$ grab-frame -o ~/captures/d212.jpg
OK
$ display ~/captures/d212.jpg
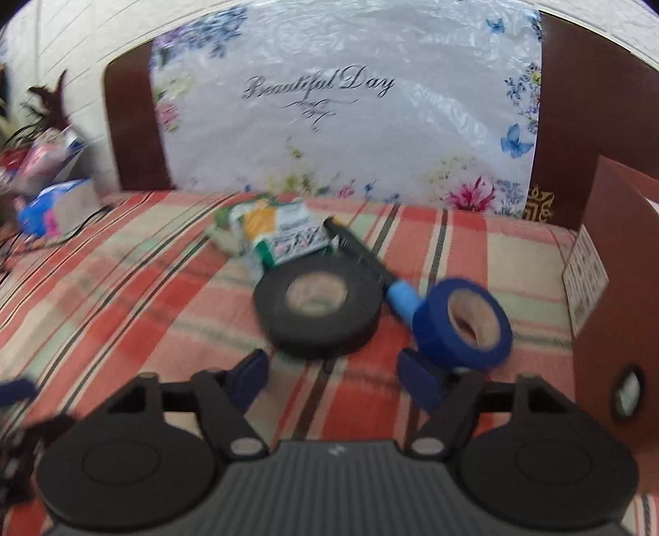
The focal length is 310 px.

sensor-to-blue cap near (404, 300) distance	17.2 centimeters.
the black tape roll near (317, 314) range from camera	16.3 centimeters.
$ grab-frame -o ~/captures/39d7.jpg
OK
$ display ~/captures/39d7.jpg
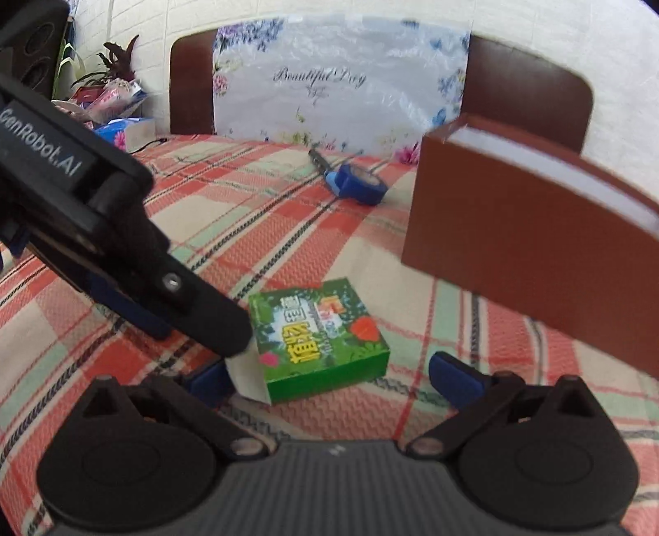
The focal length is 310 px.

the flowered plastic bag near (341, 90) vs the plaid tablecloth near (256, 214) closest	The plaid tablecloth.
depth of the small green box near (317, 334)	13.1 centimeters.
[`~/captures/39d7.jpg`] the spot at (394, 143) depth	44.4 centimeters.
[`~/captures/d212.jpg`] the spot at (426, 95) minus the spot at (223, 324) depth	6.4 centimeters.
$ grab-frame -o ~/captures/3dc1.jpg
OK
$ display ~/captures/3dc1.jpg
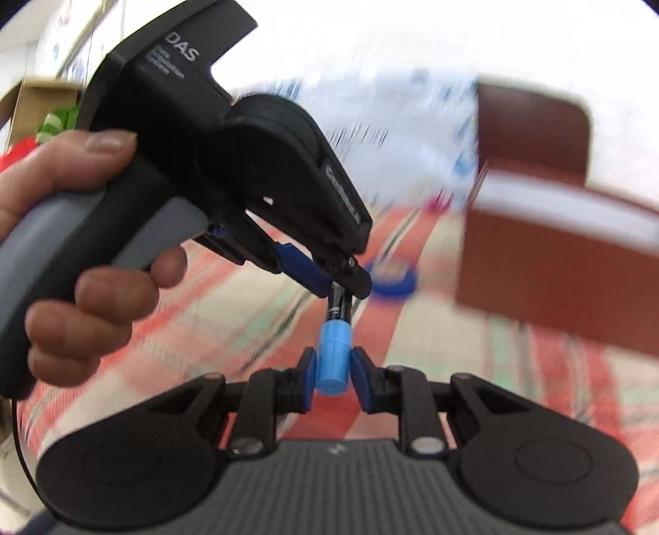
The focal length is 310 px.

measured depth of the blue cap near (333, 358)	12.5 centimeters.
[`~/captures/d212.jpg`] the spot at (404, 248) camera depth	23.3 centimeters.
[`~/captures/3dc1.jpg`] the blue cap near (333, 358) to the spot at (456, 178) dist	44.2 centimeters.
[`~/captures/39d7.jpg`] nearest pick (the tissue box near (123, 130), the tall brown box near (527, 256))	The tall brown box.
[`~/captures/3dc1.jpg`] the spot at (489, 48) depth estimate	34.0 centimeters.
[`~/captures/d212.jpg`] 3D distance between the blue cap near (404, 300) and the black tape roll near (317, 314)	5.0 centimeters.
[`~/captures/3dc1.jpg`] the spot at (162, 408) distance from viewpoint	7.0 centimeters.
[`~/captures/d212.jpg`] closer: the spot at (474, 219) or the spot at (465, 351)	The spot at (465, 351).
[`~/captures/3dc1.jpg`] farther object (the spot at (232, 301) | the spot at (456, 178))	The spot at (456, 178).
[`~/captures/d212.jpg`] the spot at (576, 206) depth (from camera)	25.5 centimeters.
